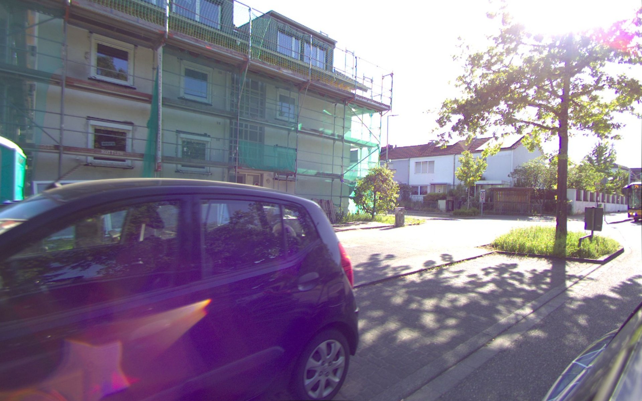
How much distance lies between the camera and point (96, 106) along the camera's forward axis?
11161 mm

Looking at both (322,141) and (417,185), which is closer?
(322,141)

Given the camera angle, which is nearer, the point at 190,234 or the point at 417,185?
the point at 190,234

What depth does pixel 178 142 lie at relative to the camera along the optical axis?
12.8 m

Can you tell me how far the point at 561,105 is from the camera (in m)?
9.73

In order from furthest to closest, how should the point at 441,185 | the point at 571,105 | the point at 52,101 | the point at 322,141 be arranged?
the point at 441,185 → the point at 322,141 → the point at 571,105 → the point at 52,101

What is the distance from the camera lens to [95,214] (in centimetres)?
154

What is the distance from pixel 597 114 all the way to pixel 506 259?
7.29 m

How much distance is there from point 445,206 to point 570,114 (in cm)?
2171

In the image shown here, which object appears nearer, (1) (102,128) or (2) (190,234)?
(2) (190,234)

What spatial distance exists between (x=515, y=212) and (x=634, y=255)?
1985 cm

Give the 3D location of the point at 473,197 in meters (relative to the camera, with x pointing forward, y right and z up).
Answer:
(29.66, 13.99, -0.11)

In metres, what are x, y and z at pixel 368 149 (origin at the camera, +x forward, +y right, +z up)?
(18.83, 2.96, 2.60)

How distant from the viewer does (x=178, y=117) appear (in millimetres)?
12865

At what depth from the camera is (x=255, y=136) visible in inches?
551

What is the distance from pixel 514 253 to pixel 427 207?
24.8m

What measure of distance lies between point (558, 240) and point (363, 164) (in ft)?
35.7

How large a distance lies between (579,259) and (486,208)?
75.2 ft

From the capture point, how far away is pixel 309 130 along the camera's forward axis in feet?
52.5

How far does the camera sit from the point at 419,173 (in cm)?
4073

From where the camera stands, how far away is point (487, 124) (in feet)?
38.6

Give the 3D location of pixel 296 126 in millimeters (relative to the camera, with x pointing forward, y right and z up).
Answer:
(15439, -962, 3124)

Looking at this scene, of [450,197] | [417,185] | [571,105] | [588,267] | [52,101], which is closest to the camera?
[588,267]
